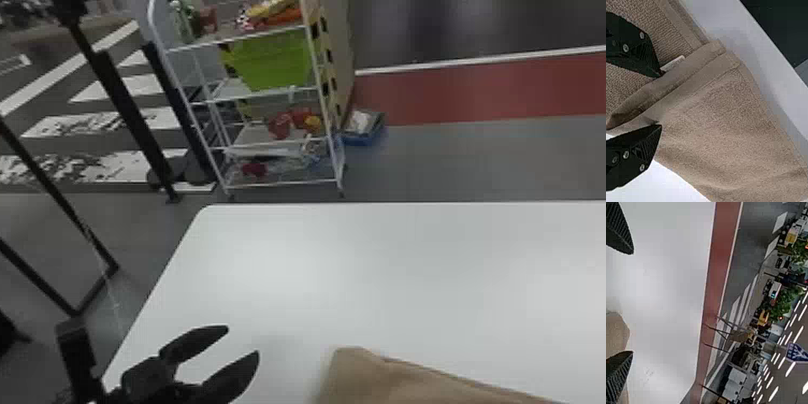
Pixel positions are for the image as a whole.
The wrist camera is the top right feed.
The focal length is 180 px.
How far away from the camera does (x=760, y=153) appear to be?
0.258m

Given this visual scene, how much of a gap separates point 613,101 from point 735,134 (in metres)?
0.152

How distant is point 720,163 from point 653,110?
134 mm

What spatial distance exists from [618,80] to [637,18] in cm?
7.2

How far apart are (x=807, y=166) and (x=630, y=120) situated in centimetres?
26.0

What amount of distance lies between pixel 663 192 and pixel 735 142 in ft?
0.630

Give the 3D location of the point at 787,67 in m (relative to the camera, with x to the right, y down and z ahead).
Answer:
(0.091, -0.037, 0.197)

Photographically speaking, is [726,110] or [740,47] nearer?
[740,47]

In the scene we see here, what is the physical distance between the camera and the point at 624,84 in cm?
21.1

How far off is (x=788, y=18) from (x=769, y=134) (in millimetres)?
512

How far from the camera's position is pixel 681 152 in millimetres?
260

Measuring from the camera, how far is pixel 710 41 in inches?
7.29

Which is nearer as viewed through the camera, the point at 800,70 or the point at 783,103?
the point at 783,103

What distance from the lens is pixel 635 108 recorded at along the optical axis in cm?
21.7

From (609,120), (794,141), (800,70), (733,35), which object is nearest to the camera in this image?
(733,35)

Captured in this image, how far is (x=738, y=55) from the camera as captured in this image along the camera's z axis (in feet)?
0.632

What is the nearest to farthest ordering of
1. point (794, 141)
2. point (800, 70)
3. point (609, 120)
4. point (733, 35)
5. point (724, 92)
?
point (733, 35), point (724, 92), point (609, 120), point (794, 141), point (800, 70)

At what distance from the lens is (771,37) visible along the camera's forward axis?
626mm

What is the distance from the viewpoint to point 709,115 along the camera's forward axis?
0.220 metres

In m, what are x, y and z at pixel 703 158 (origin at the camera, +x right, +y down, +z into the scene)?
(-0.005, 0.084, 0.270)

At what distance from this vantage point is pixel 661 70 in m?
0.196

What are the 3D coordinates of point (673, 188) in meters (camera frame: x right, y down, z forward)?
(-0.059, 0.158, 0.339)

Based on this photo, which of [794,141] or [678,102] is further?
[794,141]
